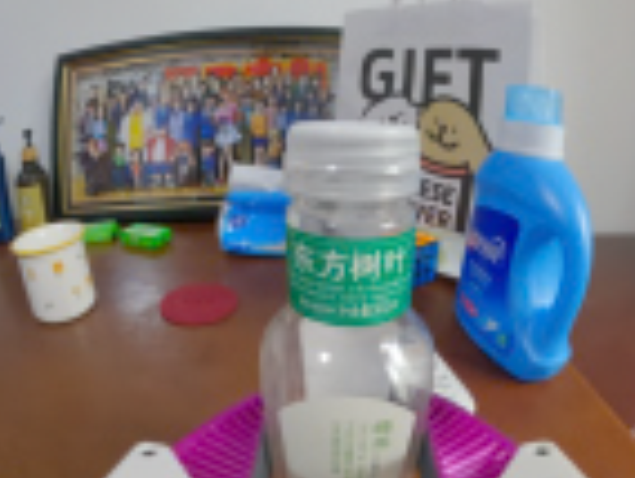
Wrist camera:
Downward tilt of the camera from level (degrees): 21 deg
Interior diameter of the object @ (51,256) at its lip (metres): 0.085 metres
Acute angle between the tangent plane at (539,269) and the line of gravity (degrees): 3 deg
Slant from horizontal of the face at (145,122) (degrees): 77 deg
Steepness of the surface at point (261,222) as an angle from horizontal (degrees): 70 deg
